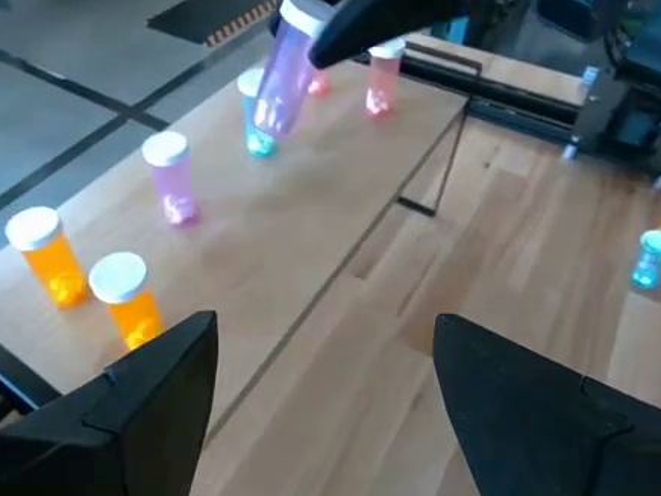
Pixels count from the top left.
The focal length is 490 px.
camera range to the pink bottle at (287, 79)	22.5 cm
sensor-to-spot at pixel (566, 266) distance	52.2 cm
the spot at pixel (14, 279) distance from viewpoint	29.4 cm
